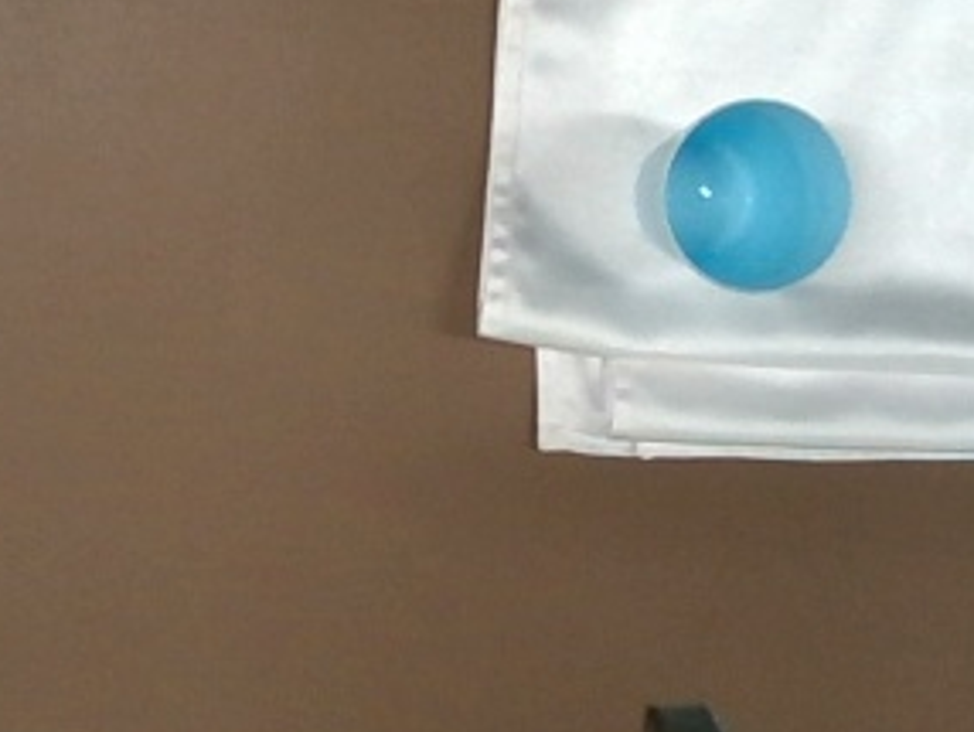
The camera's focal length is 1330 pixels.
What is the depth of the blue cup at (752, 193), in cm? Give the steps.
True span: about 7.8 cm
Opposite edges: (685, 260), (823, 123)
Span in the image = sqrt((823 - 685)^2 + (260 - 123)^2) = 194 px
Depth = focal length * true span / span in the image = 1330 * 7.8 / 194 = 53.5 cm
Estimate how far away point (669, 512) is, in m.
0.607
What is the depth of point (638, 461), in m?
0.605
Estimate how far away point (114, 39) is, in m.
0.601
